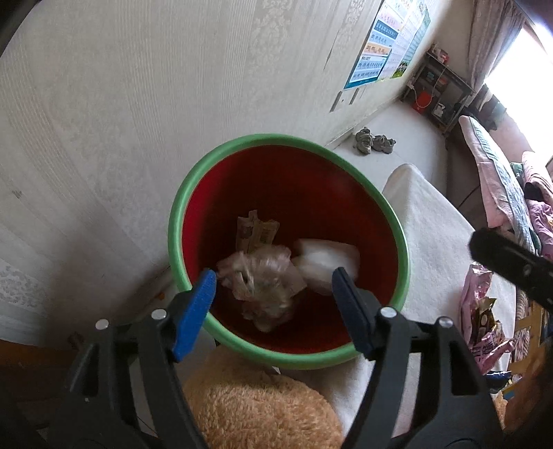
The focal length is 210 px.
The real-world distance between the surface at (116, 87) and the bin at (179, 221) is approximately sixteen centimetres.
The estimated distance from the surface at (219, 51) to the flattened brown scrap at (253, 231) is twenty-eight centimetres.
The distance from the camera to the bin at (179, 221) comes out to seventeen centimetres.
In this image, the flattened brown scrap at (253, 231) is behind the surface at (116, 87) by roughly twenty-one centimetres.
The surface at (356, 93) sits seventy centimetres from the camera.
